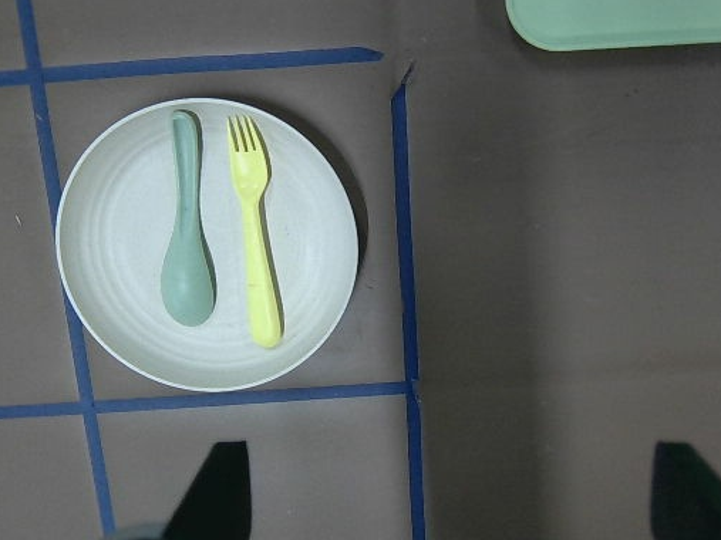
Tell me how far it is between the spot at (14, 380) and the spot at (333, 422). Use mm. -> About 235 mm.
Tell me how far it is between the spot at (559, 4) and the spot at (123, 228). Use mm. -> About 330 mm.
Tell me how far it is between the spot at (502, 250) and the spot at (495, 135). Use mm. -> About 81 mm.
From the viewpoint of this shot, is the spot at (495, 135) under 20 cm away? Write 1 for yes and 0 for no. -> 0
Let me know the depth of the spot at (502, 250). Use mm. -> Roughly 465 mm.
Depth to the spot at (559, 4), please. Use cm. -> I'd say 41.9 cm.
